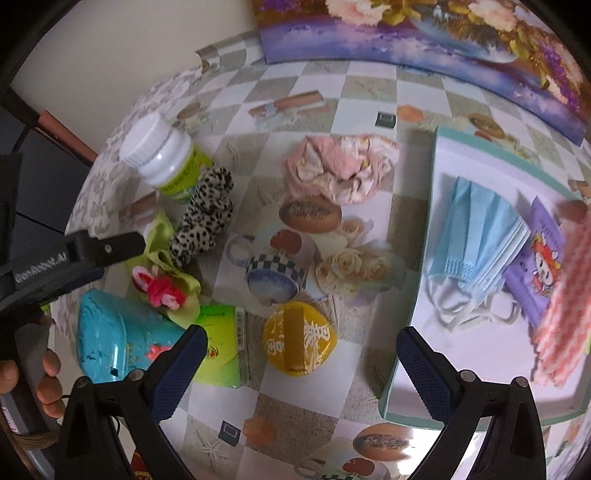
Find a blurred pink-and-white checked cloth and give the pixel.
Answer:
[568,303]

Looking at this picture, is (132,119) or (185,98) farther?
(132,119)

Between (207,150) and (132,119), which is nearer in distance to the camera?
(207,150)

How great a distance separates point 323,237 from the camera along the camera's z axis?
175 millimetres

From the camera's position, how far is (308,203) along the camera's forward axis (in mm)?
185

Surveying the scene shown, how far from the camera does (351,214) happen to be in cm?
17.4

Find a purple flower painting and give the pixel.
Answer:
(443,40)

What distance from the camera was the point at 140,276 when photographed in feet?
0.520

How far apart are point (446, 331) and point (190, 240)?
204mm

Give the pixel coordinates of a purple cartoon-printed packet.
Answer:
(539,259)

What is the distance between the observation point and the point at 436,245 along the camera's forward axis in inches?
5.82

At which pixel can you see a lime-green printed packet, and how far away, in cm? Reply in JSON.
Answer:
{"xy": [222, 343], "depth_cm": 15.0}

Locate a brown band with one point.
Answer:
(299,337)

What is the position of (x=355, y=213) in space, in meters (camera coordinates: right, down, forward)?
(0.044, -0.037, 0.174)

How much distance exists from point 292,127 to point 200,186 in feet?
0.398

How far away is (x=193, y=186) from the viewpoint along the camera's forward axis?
183mm

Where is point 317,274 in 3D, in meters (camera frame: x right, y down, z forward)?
(0.013, 0.011, 0.169)

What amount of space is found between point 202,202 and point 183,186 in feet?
0.126

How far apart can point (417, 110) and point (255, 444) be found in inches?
14.31

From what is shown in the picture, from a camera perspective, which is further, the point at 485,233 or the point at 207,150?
the point at 207,150

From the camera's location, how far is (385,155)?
156mm

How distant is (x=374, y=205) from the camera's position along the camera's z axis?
17.1cm
